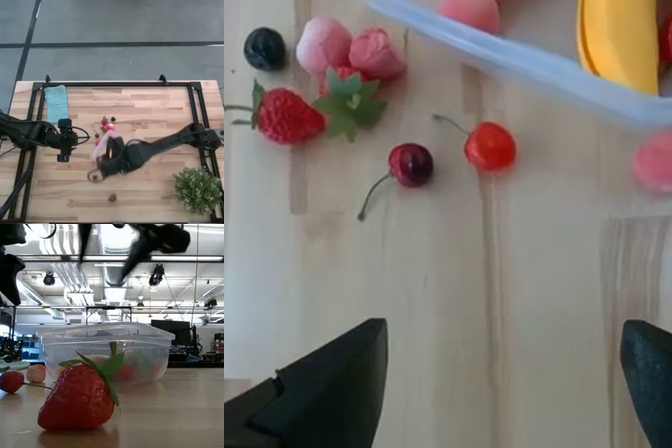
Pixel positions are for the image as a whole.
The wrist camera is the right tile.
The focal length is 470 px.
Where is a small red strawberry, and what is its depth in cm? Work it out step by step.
Position in the image: (285, 116)
Endpoints: (264, 134), (285, 89)
Span in pixels = √((285 - 264)² + (134 - 89)²) = 50 px
Actual span ≈ 2.8 cm
Distance from the camera = focal length × actual span / span in pixels = 470 × 2.8 / 50 = 26.3 cm
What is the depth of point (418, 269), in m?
0.251
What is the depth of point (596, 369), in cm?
22.1
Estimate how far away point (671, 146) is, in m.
0.205
